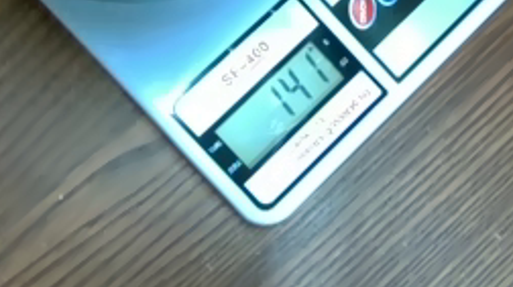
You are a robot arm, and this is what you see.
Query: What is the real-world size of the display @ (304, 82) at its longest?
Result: 2.0 inches
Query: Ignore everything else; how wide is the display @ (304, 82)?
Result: 0.8 inches
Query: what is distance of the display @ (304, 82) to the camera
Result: 10.3 inches
